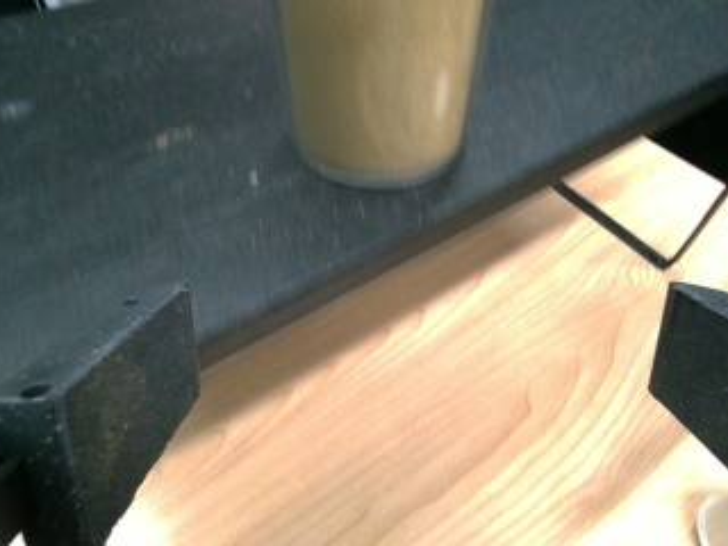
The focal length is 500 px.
Checking: how far is the jar at 381,87 from my camera right now? Tell me briefly.
The camera is 19.6 centimeters from the jar at 381,87.

Where along the depth axis is point 210,431, counting from the camera? Tell me briefly.
Roughly 29.7 centimeters from the viewpoint.

Depth estimate for point 399,435, please. Tell me briefly.
Somewhere near 29.8 centimeters.

Based on this photo, what's the distance between point 205,449 and the jar at 381,87? Tell me briefly.
About 22.4 centimeters.

What is the depth value of point 453,415? Tell me briefly.
Somewhere near 30.7 centimeters.

depth check: point 205,449 vs point 378,292, which is farther
Tell me briefly.
point 378,292

Check which of point 685,246 and point 720,510 is farther from the camera. Tell me briefly.
Point 685,246, I'd say.

Could you work out the distance between point 210,431 and point 453,415? Tell me briefly.
That's roughly 14.8 centimeters.

